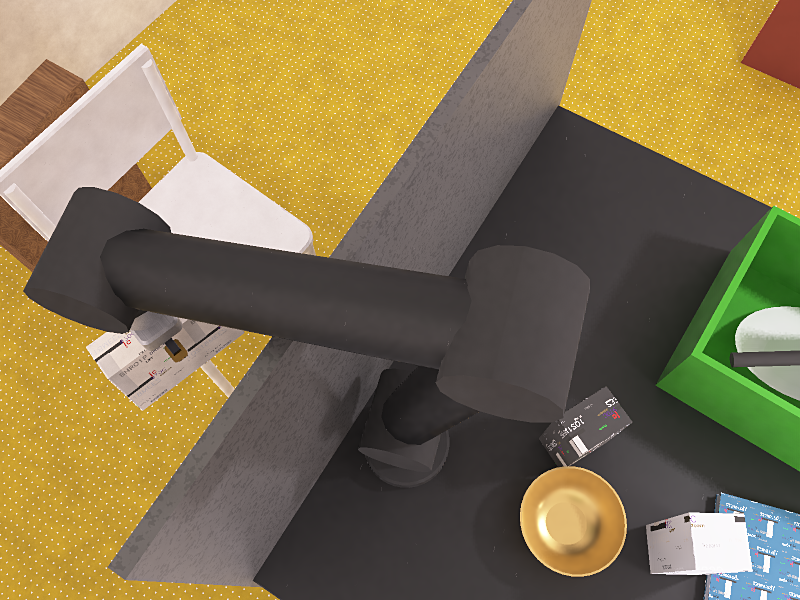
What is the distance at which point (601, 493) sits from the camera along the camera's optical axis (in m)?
1.143

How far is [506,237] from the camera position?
1346mm

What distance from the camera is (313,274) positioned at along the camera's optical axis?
0.644 m

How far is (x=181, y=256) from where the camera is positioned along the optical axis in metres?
0.688

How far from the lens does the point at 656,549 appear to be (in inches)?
43.43

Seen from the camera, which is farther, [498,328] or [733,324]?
[733,324]

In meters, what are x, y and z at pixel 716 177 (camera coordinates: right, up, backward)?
(1.022, 0.396, -2.374)

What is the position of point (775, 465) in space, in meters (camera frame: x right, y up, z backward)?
(0.607, -0.267, -1.188)

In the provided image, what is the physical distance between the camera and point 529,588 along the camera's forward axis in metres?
1.123

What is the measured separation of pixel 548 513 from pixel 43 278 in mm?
817

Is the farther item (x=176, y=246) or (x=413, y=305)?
(x=176, y=246)

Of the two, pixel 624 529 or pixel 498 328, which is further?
pixel 624 529

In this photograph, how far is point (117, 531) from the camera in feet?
6.520

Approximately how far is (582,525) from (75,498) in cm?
147.6

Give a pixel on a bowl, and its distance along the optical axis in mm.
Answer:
[573,521], 1155 mm

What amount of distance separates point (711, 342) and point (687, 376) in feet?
0.507

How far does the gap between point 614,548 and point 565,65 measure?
31.97 inches

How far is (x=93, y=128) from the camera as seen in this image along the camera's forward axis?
5.050ft
